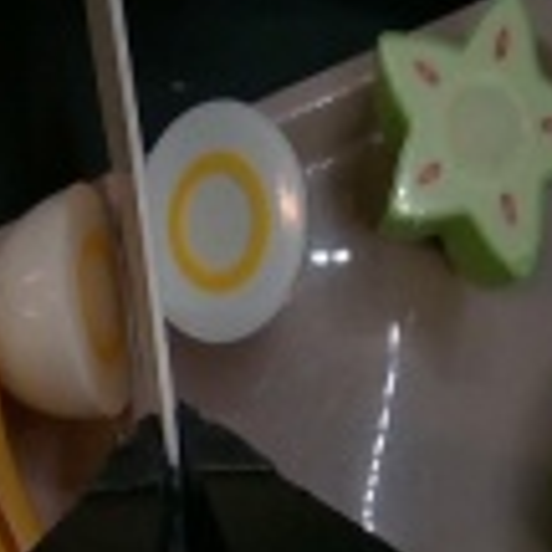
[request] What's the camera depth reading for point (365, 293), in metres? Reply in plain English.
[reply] From where the picture was taken, point (365, 293) is about 0.215 metres away.
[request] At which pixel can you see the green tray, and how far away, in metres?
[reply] I can't tell, because I don't see any green tray.
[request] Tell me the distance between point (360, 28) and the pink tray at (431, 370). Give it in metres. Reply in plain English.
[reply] The distance of point (360, 28) from the pink tray at (431, 370) is about 0.076 metres.
